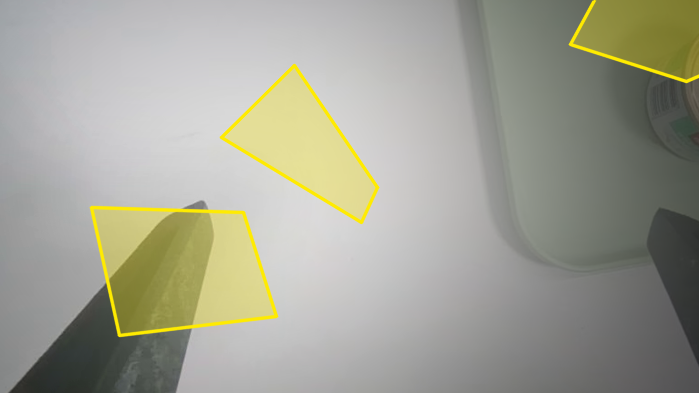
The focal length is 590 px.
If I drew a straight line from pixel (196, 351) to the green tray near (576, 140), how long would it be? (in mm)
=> The 3D distance between pixel (196, 351) and the green tray near (576, 140) comes to 210 millimeters.
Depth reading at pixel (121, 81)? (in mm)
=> Pixel (121, 81) has a depth from the camera of 279 millimeters.
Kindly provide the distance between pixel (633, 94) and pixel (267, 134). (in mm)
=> The segment joining pixel (633, 94) and pixel (267, 134) has a length of 188 millimeters.
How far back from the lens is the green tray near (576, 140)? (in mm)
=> The green tray near (576, 140) has a depth from the camera of 294 millimeters.
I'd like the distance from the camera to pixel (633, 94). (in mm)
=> The range from the camera to pixel (633, 94) is 300 millimeters.
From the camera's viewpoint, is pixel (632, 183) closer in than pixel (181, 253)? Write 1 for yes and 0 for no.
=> 0
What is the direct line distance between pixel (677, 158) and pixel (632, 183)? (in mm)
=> A string stretched from pixel (677, 158) to pixel (632, 183) would measure 30 millimeters.
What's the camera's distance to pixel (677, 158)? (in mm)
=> The scene depth at pixel (677, 158) is 298 millimeters.
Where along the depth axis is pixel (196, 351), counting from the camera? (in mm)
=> The depth of pixel (196, 351) is 264 millimeters.
